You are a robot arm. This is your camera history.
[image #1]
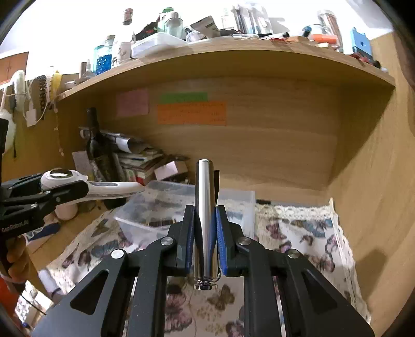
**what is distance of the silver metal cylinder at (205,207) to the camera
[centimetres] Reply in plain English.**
About 11.4 centimetres from the camera.

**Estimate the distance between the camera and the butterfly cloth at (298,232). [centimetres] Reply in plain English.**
29.9 centimetres from the camera.

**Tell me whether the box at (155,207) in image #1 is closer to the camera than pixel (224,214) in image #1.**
Nope.

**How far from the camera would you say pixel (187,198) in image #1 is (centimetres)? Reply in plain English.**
Depth: 41.9 centimetres.

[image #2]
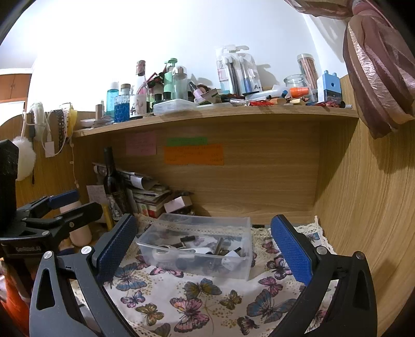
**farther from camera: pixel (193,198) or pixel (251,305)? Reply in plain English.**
Pixel (193,198) is farther.

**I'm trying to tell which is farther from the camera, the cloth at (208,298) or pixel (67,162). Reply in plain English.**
That would be pixel (67,162).

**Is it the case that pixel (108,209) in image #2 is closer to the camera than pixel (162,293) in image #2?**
Nope.

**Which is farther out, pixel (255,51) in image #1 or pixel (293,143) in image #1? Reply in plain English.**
Pixel (293,143) in image #1 sits farther back.

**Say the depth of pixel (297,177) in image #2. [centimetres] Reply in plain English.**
Roughly 44.9 centimetres.

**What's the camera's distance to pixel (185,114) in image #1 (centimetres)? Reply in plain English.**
About 42.6 centimetres.

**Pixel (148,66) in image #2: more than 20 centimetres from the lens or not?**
Yep.

